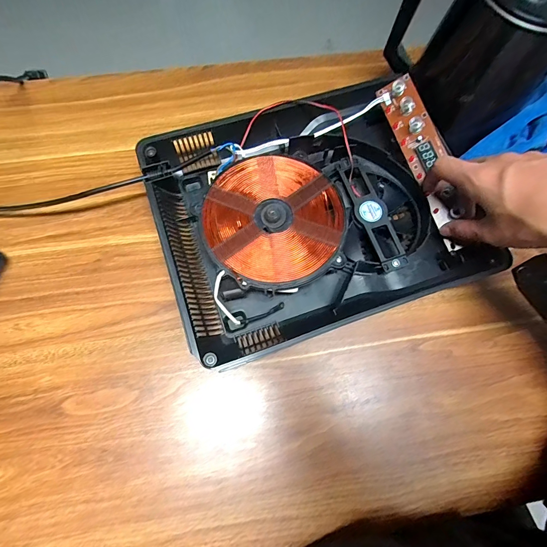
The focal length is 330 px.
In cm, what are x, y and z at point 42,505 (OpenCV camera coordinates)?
(-22.1, 22.1, 31.7)

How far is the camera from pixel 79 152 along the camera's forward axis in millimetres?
434

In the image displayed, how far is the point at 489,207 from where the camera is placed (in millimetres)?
285

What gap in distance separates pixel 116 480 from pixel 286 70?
555 mm

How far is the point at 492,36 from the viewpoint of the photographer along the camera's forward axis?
334 mm

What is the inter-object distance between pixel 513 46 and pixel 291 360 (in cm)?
39.5

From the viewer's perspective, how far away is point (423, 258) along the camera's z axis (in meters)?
0.374

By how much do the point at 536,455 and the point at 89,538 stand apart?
17.66 inches

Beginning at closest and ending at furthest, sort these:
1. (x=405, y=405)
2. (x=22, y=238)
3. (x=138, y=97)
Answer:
(x=405, y=405), (x=22, y=238), (x=138, y=97)

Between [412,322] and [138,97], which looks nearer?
[412,322]

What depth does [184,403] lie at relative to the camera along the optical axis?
346 millimetres

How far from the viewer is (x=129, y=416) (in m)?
0.342

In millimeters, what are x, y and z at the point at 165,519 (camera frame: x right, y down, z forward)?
(-103, 235, 317)

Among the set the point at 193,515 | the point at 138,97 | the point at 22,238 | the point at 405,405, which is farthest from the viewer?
the point at 138,97

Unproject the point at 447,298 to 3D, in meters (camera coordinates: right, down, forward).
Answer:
(0.204, 0.030, 0.390)

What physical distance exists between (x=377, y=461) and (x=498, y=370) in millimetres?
170

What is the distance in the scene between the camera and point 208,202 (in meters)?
0.361

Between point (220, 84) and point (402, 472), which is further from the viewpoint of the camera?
point (220, 84)

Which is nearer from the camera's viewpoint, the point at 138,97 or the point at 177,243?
the point at 177,243

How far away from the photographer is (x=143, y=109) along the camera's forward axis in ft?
1.514

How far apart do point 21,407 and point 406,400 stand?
40.1cm

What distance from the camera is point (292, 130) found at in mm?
426

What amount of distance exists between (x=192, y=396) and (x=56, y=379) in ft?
0.475
